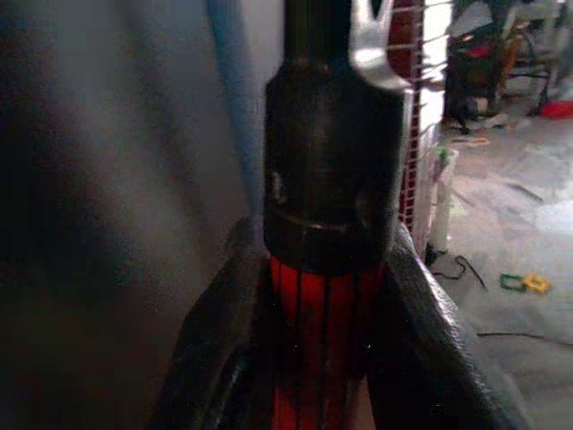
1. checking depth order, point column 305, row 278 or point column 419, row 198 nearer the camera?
point column 305, row 278
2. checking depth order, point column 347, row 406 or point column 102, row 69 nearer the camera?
point column 347, row 406
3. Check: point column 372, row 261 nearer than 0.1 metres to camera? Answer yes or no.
Yes
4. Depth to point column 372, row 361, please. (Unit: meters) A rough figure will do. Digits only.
0.07
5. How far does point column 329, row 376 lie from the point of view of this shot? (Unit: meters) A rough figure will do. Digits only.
0.07
